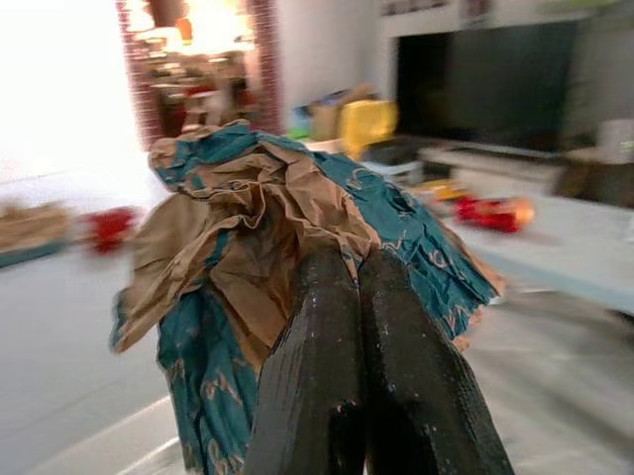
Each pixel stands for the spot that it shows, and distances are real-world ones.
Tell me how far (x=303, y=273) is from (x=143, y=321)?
0.056 meters

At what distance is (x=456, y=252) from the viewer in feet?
0.447

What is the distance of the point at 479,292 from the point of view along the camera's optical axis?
0.133m

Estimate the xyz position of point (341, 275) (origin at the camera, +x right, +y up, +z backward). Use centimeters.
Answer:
(0.4, -0.8, -8.1)

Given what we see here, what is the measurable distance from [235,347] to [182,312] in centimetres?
2.1

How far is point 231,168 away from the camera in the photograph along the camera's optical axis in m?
0.128

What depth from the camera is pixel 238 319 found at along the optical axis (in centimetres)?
12.0

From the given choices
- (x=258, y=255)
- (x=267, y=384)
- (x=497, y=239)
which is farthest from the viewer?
(x=497, y=239)

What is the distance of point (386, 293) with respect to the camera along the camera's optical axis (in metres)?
0.074

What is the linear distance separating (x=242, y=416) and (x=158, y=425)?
184mm

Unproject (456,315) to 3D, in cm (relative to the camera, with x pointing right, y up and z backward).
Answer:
(4.3, -2.4, -12.6)

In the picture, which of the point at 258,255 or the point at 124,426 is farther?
the point at 124,426

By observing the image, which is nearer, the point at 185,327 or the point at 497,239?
the point at 185,327

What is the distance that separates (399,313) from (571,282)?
93.9 centimetres

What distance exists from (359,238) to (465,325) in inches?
1.98

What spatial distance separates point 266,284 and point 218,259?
1.6 centimetres

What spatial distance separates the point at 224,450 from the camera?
0.106 meters

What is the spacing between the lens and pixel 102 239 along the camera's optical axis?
0.465 metres

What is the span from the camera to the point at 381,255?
9.1 centimetres

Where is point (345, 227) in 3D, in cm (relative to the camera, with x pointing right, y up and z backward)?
(0.7, 0.3, -11.4)

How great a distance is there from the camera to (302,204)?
4.53 inches

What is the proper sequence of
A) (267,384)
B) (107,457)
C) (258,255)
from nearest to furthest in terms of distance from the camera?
(267,384) → (258,255) → (107,457)

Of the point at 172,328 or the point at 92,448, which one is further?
the point at 92,448
